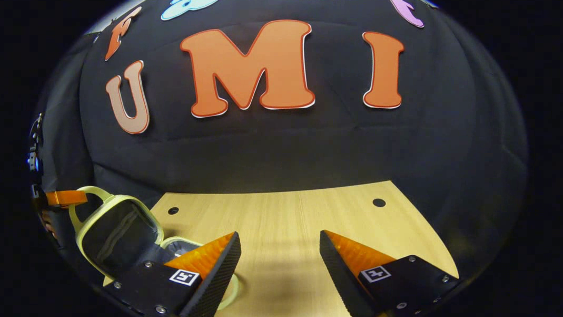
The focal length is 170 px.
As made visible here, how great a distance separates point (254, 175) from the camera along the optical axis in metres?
0.591

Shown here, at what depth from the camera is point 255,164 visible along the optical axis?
0.561 metres

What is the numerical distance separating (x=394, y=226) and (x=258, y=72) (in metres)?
0.661

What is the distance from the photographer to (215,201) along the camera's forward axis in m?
0.634

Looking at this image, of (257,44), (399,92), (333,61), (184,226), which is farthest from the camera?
(184,226)

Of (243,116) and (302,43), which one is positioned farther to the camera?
(243,116)

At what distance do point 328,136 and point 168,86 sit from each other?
521 millimetres

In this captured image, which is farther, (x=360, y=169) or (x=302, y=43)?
(x=360, y=169)

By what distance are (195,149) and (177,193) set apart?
0.330 metres

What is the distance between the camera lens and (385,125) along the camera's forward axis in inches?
18.96

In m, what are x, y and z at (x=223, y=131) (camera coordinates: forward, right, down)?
(0.477, -0.172, -0.092)

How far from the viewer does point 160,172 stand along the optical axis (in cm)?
57.0

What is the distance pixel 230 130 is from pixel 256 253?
41.7 cm

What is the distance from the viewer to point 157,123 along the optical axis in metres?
0.437

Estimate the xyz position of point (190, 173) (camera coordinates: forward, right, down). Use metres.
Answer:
(0.578, -0.349, 0.063)

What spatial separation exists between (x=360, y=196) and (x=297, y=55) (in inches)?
22.87

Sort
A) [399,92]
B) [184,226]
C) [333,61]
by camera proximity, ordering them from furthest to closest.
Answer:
[184,226] → [399,92] → [333,61]

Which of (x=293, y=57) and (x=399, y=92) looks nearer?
(x=293, y=57)

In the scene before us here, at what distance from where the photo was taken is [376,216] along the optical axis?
0.481 m

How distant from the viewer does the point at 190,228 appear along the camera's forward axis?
493 millimetres

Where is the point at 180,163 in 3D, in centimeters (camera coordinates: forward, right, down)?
(54.6, -37.2, 1.8)

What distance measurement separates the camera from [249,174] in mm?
589

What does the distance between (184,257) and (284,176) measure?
0.519 metres
